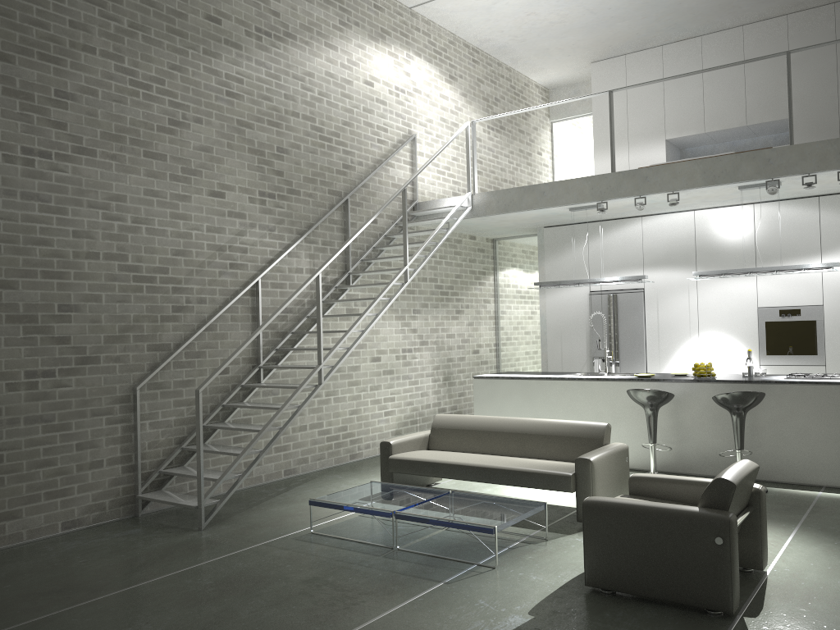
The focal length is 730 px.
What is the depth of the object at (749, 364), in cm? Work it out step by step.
Edges: (748, 349), (751, 377)
Physical size ≈ 29.3 cm
Apparent size = √((751 - 748)² + (377 - 349)²) = 28 px
Depth = focal length · physical size / apparent size = 730 · 29.3 / 28 = 763.9 cm
